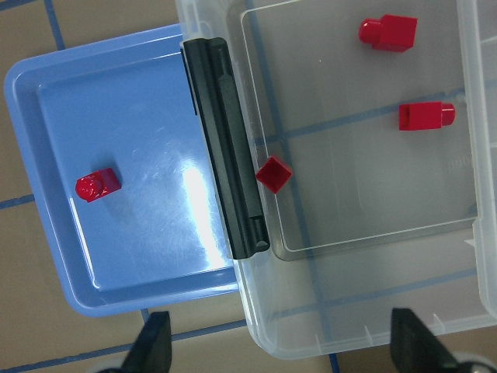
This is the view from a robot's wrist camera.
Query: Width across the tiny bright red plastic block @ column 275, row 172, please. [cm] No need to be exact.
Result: roughly 3 cm
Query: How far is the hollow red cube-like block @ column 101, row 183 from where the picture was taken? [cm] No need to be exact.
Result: roughly 43 cm
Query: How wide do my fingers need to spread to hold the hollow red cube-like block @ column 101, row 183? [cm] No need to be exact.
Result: roughly 3 cm
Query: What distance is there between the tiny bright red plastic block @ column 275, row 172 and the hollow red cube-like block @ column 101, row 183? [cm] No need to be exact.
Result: roughly 21 cm
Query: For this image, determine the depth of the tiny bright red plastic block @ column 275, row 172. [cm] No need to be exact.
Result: roughly 40 cm
